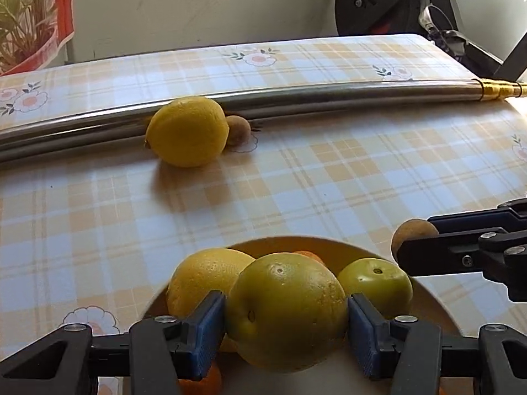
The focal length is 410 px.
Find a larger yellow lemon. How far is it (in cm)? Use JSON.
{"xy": [287, 304], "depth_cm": 13.1}
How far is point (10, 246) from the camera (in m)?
0.24
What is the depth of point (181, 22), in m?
1.34
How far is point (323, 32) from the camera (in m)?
1.62
